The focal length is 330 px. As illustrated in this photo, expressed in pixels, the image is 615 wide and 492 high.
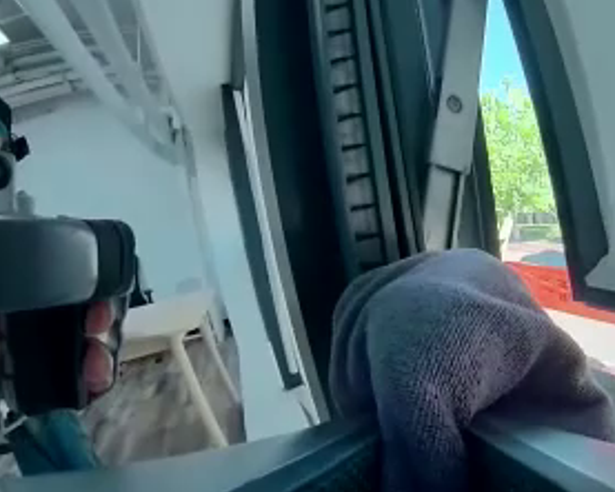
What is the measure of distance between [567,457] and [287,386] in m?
1.98

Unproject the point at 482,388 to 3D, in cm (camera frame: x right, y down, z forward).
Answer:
(4.8, 4.3, 8.3)

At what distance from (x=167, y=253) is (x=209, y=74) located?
203.2 cm

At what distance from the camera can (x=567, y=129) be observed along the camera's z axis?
0.570 ft

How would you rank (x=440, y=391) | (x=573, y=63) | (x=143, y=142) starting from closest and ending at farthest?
1. (x=440, y=391)
2. (x=573, y=63)
3. (x=143, y=142)

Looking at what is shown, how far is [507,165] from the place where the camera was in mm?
207

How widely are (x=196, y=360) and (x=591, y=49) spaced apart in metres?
2.66

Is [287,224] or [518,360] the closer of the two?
[518,360]

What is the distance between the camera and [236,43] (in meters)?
1.40

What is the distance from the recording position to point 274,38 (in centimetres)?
17.9

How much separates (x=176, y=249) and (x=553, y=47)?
349.2 cm

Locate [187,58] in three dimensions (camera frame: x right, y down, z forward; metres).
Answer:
(-0.585, -0.826, 1.495)

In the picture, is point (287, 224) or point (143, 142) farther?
point (143, 142)

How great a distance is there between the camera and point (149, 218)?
3.19 meters

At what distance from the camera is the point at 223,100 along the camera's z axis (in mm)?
1924

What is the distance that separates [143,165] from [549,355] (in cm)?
347.2

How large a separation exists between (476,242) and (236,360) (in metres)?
2.51

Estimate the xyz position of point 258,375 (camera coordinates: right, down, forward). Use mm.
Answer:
(-343, 822, 2180)

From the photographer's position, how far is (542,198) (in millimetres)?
193

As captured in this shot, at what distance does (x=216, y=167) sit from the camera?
2.98 meters

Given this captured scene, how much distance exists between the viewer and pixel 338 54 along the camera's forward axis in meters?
0.16

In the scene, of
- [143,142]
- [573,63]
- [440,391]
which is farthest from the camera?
[143,142]

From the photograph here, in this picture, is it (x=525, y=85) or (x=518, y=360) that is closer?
(x=518, y=360)
